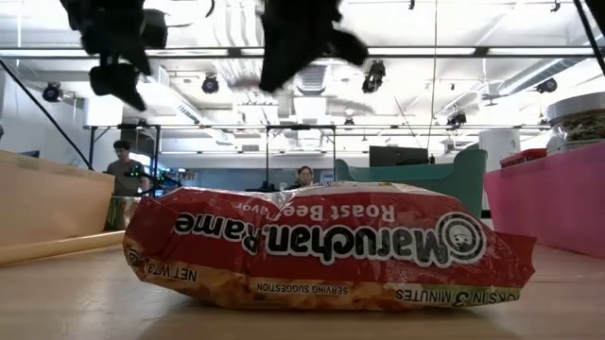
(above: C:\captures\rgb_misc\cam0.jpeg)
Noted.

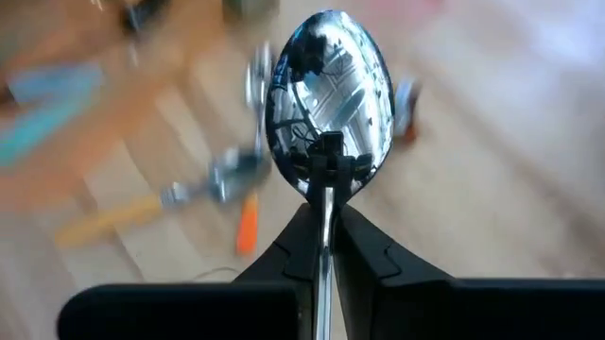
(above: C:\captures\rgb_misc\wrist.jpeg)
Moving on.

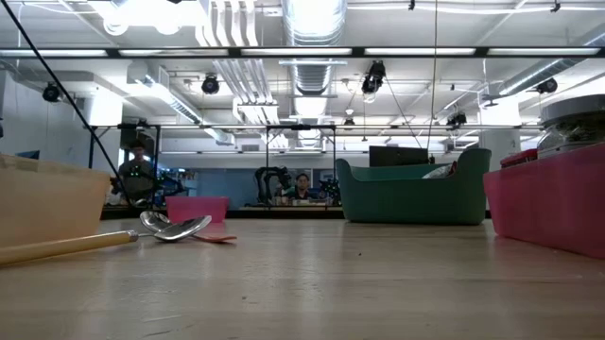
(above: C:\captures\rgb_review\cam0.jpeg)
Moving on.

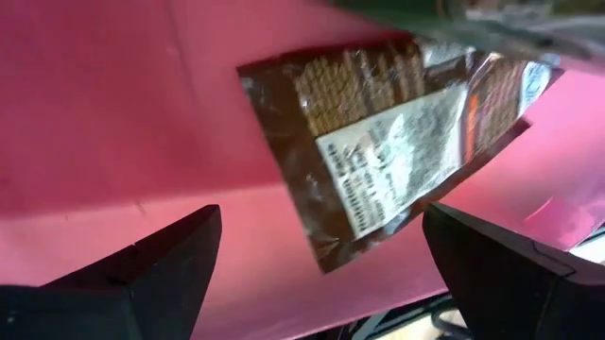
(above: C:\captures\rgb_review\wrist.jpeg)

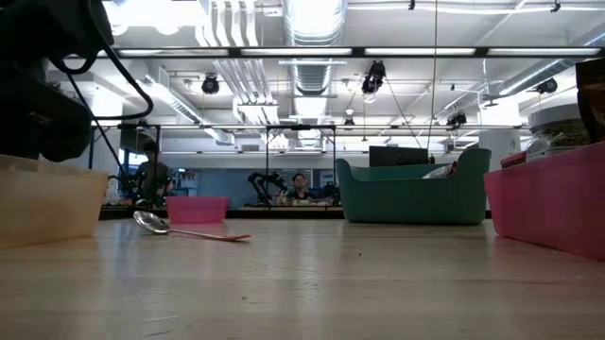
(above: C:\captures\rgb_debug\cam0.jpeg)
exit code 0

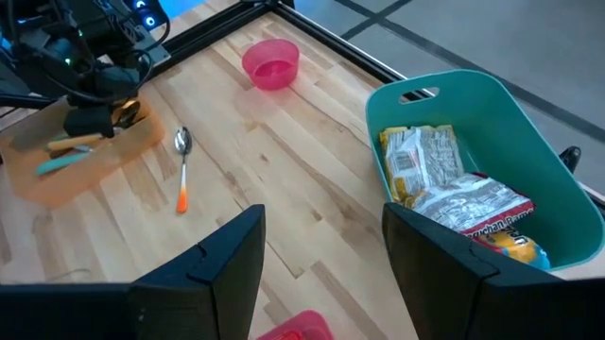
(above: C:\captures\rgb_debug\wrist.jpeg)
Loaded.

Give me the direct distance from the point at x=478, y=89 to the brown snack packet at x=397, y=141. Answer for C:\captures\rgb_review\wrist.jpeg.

It's about 4.0 cm.

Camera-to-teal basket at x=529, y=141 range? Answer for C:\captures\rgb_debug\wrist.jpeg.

About 37.8 cm.

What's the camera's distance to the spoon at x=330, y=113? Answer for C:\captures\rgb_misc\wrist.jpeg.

10.0 cm or so.

